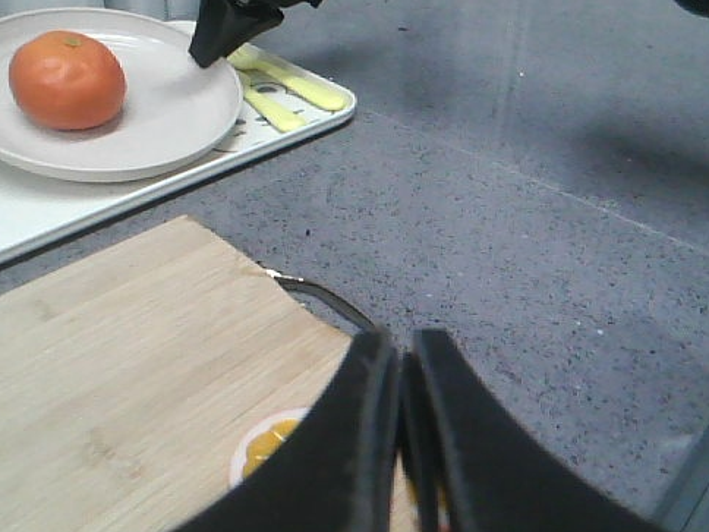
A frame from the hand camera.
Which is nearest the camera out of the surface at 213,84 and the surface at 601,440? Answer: the surface at 601,440
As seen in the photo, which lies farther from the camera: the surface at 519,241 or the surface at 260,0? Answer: the surface at 260,0
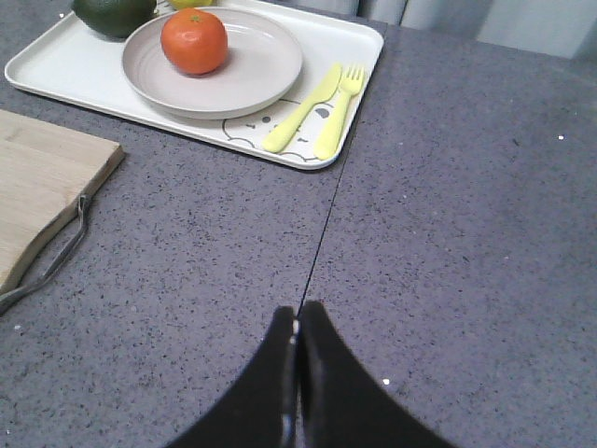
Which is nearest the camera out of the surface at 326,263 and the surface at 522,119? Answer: the surface at 326,263
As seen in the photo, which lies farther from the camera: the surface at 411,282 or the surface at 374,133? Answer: the surface at 374,133
